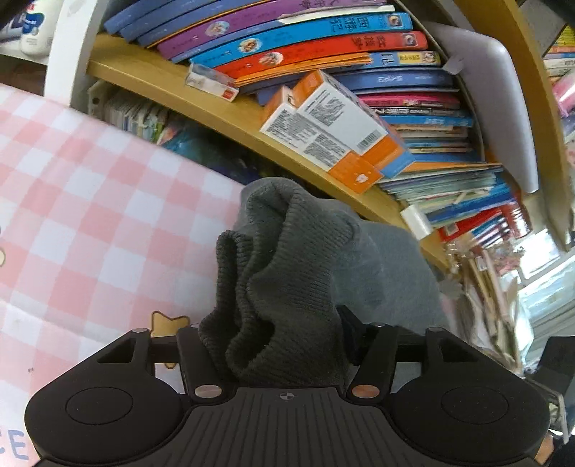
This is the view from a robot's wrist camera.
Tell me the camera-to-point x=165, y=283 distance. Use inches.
6.3

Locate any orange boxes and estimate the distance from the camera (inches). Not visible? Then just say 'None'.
x=334, y=133, 9.5 inches

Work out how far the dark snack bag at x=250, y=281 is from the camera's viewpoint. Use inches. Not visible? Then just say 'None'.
None

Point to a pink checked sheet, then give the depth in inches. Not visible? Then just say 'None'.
x=90, y=201, 5.8 inches

